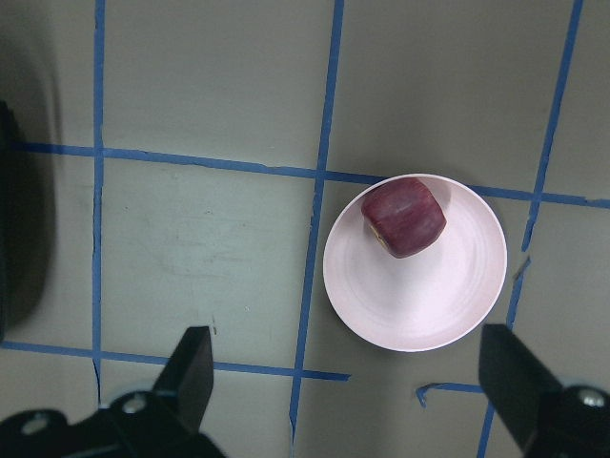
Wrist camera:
| the surface at (448, 16) distance from viewpoint | 45.1 centimeters. |
| the surface at (280, 86)/the surface at (368, 421) farther from lens | The surface at (368, 421). |
| estimated depth of the surface at (302, 392) | 53.8 centimeters. |
| the surface at (242, 76) z distance from camera | 46.2 centimeters. |
| camera-to-surface at (504, 223) distance | 49.7 centimeters. |
| the surface at (247, 257) depth (from camera) | 50.2 centimeters. |
